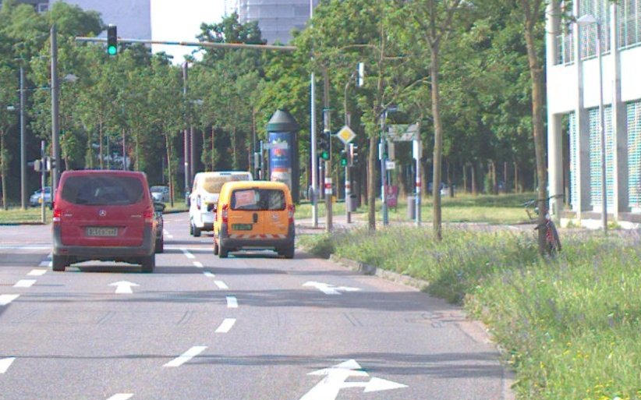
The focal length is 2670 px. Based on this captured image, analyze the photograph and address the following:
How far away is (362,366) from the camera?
74.1ft

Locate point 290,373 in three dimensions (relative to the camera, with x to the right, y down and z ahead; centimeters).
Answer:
(-24, 139, 2154)

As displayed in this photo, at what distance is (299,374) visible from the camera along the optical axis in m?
21.2

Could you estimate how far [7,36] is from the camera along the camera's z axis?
209 feet

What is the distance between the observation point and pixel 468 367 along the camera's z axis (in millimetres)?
22693

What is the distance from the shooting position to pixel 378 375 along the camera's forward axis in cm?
2165

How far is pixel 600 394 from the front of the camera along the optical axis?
16.6 metres

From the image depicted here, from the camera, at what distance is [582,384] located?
1641cm

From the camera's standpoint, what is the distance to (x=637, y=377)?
17.0 m

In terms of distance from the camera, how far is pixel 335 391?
19.9 meters
